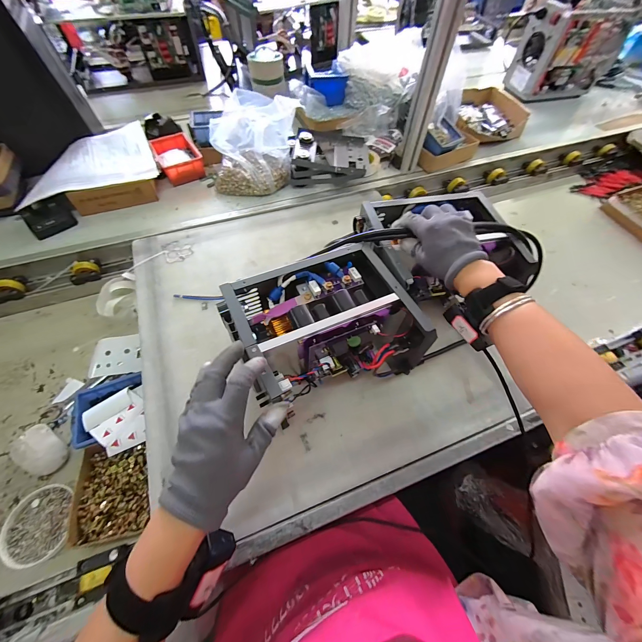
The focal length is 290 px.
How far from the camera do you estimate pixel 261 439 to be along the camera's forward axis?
0.272 meters

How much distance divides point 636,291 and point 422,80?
2.322 ft

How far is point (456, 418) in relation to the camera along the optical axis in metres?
0.456

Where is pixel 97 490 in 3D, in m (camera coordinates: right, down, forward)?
(-0.330, 0.251, 0.423)

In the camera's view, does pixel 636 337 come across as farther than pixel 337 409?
Yes

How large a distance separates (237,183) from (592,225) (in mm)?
966

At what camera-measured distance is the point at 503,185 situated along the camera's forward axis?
32.06 inches

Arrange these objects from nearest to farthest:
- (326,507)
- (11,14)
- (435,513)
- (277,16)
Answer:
(326,507), (435,513), (11,14), (277,16)

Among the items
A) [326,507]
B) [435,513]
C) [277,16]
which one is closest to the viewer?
[326,507]

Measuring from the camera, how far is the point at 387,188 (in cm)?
75.9

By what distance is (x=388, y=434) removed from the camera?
435 millimetres

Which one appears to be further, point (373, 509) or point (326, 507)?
point (373, 509)

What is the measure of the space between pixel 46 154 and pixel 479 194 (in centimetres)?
98.6

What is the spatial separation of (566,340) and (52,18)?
59.63 inches

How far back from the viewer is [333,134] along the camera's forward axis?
0.779 metres

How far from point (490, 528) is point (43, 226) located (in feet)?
3.589

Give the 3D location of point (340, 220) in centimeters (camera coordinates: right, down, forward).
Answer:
(4.5, -23.9, 67.9)

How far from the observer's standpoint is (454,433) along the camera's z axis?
1.459ft

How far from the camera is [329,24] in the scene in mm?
1038

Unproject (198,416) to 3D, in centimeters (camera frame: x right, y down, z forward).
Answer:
(-11.2, 8.8, 26.2)

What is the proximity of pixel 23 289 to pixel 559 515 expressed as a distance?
91.0cm

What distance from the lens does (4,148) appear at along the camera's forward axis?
25.41 inches

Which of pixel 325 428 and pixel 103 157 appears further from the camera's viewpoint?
pixel 103 157
